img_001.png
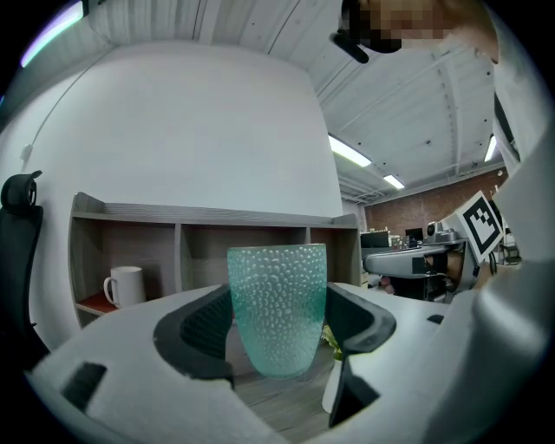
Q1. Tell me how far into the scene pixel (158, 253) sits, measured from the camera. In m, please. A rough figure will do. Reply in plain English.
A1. 0.28 m from the camera.

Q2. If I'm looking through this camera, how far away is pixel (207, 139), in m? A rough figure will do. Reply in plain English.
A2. 0.39 m or so.

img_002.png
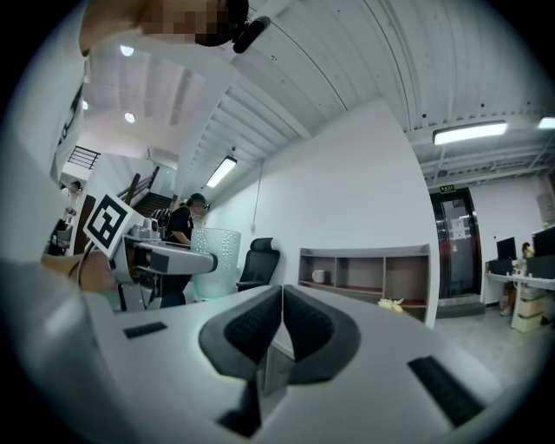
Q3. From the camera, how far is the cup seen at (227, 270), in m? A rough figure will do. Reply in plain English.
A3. I'd say 0.18 m.

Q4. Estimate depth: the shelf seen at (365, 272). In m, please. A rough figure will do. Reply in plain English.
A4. 0.76 m, roughly.

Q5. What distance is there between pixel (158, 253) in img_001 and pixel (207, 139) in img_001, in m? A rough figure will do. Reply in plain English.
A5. Just about 0.41 m.

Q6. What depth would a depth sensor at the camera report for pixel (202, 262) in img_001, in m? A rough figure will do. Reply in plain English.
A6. It's roughly 0.34 m from the lens.

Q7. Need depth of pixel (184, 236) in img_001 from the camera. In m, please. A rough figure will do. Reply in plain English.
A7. Its depth is about 0.24 m.

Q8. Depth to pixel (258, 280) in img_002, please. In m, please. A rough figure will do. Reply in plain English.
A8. Looks like 1.33 m.

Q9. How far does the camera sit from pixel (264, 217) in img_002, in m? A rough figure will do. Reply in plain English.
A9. About 1.79 m from the camera.

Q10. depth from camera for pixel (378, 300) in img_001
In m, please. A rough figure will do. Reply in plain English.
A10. 0.06 m, roughly.

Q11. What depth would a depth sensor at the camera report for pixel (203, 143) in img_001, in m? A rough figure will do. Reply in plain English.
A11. It's roughly 0.39 m from the lens.

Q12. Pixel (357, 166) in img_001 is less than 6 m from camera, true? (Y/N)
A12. Y.

